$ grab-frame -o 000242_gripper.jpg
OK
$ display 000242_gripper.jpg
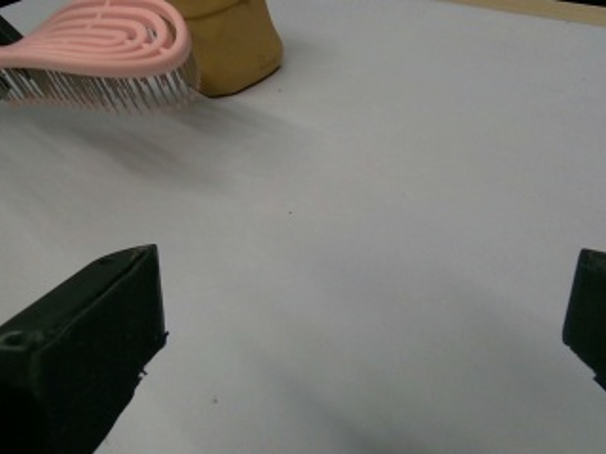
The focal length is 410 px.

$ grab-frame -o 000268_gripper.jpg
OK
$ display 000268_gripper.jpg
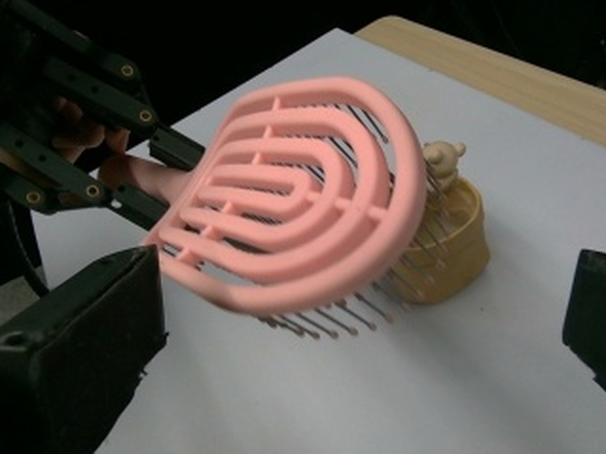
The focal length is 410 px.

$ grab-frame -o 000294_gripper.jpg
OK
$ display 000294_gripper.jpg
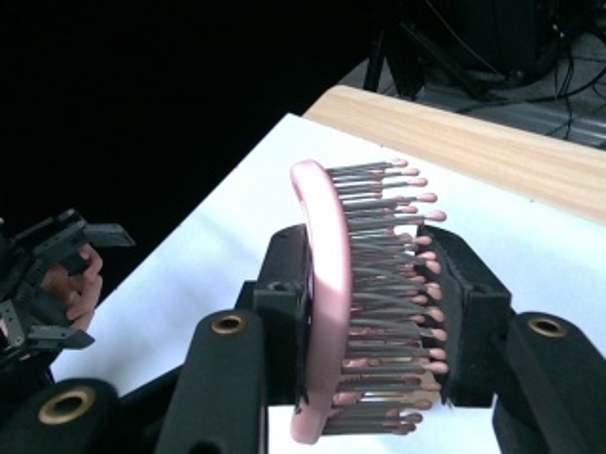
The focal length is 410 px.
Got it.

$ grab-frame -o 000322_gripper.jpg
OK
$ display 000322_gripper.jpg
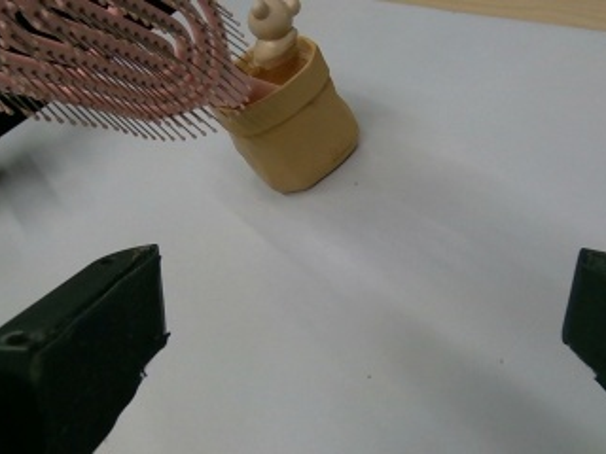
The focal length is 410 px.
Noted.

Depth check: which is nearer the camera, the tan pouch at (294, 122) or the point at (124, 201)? The tan pouch at (294, 122)
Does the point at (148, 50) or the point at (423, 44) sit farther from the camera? The point at (423, 44)
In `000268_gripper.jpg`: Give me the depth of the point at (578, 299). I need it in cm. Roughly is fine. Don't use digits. Eight centimetres
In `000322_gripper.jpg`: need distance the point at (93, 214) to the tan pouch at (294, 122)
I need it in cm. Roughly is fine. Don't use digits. Twenty-two centimetres
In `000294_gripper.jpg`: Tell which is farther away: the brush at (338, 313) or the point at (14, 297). The point at (14, 297)
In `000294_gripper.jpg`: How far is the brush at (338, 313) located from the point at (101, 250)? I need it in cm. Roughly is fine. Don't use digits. One hundred sixteen centimetres
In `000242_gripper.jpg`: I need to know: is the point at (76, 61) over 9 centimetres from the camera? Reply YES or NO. YES
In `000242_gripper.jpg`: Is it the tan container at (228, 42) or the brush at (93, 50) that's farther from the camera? The tan container
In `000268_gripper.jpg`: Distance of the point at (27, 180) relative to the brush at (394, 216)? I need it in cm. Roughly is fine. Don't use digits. Seventeen centimetres
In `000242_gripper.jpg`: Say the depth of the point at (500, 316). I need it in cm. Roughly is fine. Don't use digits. Sixteen centimetres
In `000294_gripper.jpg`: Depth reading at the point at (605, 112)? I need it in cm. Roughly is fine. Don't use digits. One hundred nineteen centimetres
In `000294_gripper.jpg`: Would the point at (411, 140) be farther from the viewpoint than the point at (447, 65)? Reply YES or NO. NO
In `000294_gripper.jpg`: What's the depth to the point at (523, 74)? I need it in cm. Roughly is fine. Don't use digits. One hundred thirty-five centimetres
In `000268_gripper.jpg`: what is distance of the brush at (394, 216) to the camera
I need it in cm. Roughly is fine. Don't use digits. Nine centimetres
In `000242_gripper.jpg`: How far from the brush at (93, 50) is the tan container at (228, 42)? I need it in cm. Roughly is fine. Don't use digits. Ten centimetres
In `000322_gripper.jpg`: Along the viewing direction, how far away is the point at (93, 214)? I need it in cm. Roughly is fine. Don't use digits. Thirty-seven centimetres
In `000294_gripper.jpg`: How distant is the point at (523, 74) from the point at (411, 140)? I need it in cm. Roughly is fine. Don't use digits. One hundred nine centimetres
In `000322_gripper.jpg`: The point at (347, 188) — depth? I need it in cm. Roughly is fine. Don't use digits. Twenty-eight centimetres
